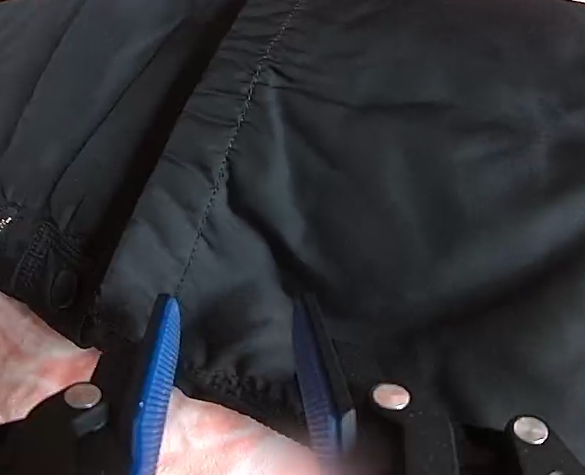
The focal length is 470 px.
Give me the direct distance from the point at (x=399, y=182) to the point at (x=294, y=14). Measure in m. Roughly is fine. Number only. 0.09
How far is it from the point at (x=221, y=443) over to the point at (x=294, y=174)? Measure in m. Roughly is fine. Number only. 0.11
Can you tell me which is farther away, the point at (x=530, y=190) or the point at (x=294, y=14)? point at (x=294, y=14)
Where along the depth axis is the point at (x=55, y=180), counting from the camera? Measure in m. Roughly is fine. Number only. 0.23
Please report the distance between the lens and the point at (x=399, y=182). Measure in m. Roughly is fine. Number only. 0.17
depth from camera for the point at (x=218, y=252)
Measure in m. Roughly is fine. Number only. 0.17
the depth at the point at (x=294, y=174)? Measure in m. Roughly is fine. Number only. 0.17
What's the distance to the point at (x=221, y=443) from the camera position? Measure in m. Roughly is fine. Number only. 0.17
